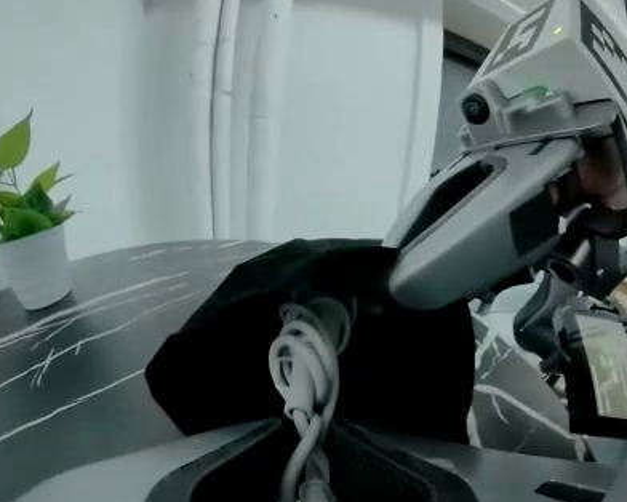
Which is the far one, the spot at pixel (154,210) or the spot at pixel (107,379)?
spot at pixel (154,210)
What's the distance from my viewpoint to the spot at pixel (482,414)? [centimeters] Leave out the unit.
13.8
Quick check: how far is the spot at pixel (482,414) from the spot at pixel (149,136)? [centimeters] Leave out the unit.
99.7
Compared with the spot at pixel (392,282), is the spot at pixel (149,136) farther from the camera? (Y/N)
Y.
Work out how far the spot at pixel (138,424) is from the camera's viewpoint. [centimeters] Leave out the unit.
10.6
Estimate depth: the spot at pixel (368,152). [centimeters] Leave out the unit.
90.9
